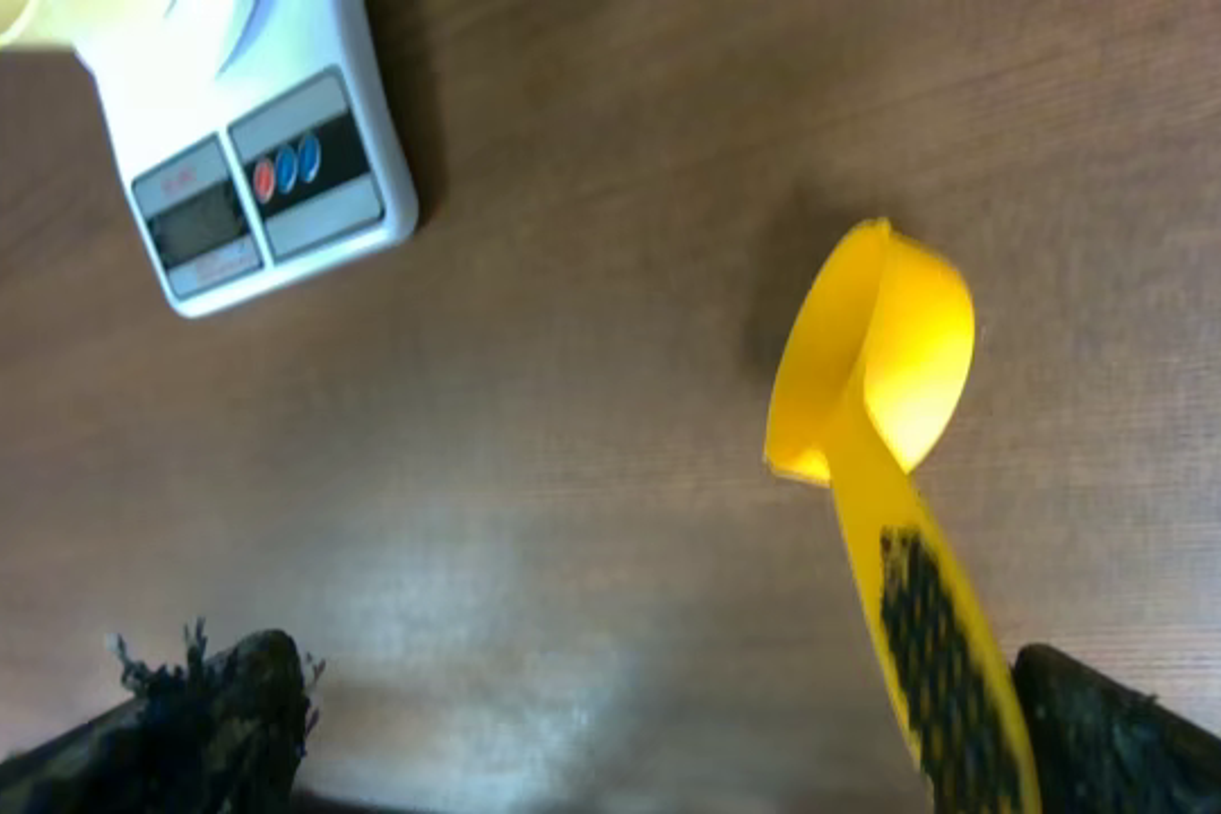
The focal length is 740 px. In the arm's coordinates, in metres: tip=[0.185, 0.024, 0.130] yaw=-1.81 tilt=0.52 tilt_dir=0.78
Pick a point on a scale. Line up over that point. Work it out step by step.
Scale: pixel (252, 134)
Where the gripper would land: (866, 456)
Gap right in the picture ≈ -0.237 m
Gap up in the picture ≈ 0.107 m
Picture right, in the arm's axes = (cos(yaw), sin(yaw)) = (cos(-1.81), sin(-1.81)) = (-0.237, -0.972)
Picture up, in the arm's axes = (-sin(yaw), cos(yaw)) = (0.972, -0.237)
Move = gap right × picture right + gap up × picture up = -0.237 × (-0.237, -0.972) + 0.107 × (0.972, -0.237) = (0.160, 0.205) m
New position = tip + move = (0.185, 0.024) + (0.160, 0.205) = (0.345, 0.229) m
Distance to move = √(0.160² + 0.205²) = 0.260 m
Already lined up (within 0.02 m)? 0.260 ≥ 0.02, so no
